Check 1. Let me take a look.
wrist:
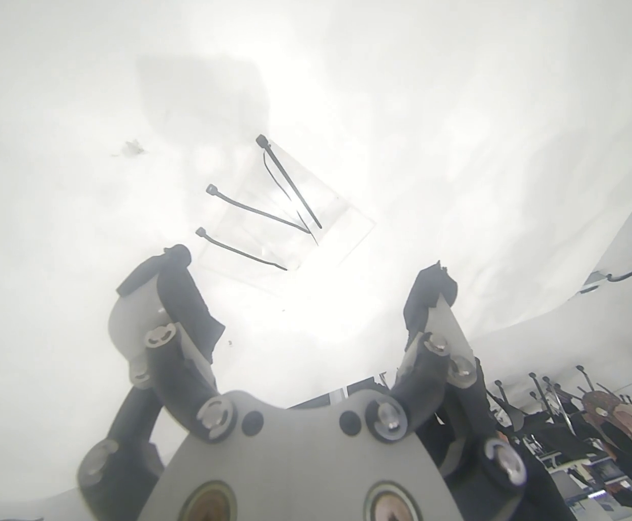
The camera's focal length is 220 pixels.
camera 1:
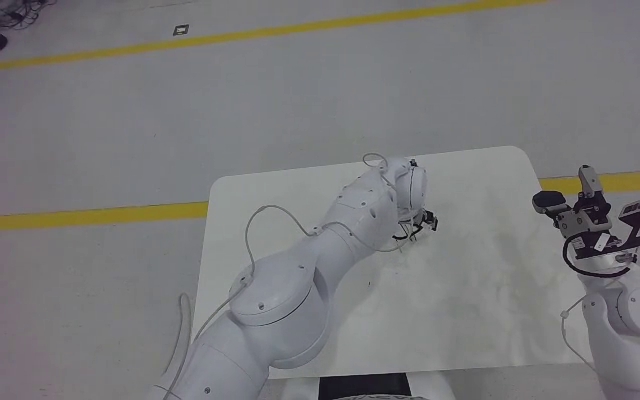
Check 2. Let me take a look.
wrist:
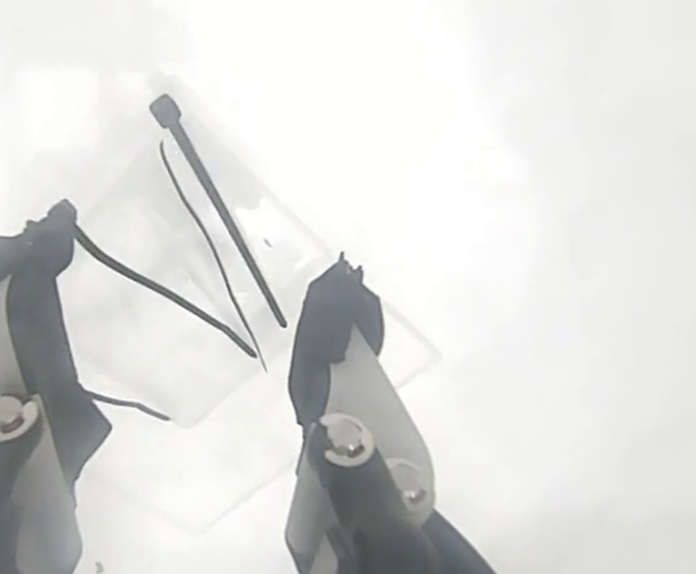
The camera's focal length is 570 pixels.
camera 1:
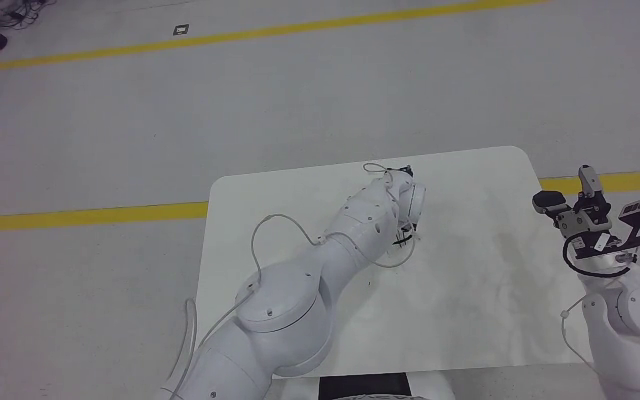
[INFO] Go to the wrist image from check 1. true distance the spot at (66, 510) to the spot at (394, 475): 155.8 inches
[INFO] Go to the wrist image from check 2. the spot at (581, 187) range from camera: 7.9 inches
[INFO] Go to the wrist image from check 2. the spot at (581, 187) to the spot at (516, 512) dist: 5.8 inches
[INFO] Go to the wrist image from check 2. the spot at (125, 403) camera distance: 7.5 inches
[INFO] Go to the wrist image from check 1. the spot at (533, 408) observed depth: 116.0 inches
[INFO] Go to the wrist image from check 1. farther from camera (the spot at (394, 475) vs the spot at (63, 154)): The spot at (63, 154)
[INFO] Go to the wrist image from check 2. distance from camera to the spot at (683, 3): 7.1 inches
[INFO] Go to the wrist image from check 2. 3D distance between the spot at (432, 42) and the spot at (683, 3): 2.6 inches
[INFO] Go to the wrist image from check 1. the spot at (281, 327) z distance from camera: 10.5 inches
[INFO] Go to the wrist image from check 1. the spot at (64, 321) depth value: 7.6 inches
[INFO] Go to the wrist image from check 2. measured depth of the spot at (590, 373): 9.6 inches
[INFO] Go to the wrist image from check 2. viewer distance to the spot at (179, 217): 6.5 inches
